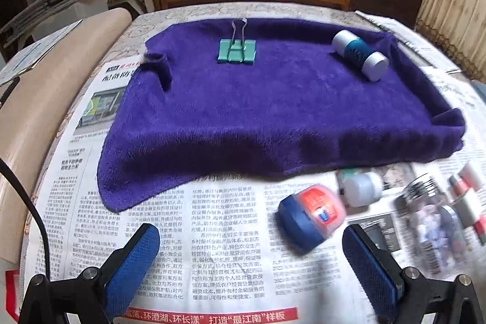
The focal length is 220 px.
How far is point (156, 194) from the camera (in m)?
0.147
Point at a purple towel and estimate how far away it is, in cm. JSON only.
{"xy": [273, 107], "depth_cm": 19.5}
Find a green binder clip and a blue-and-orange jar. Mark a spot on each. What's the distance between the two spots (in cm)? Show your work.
Green binder clip: at (237, 51), depth ~ 23.1 cm
Blue-and-orange jar: at (311, 219), depth ~ 12.2 cm
Difference in the image plane ~ 16.7 cm
Depth difference = 23.1 - 12.2 = 10.9 cm
Total distance = sqrt(difference in the image plane**2 + depth difference**2) = sqrt(16.7**2 + 10.9**2) = 19.9 cm
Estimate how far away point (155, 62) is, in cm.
17.0
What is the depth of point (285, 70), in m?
0.229
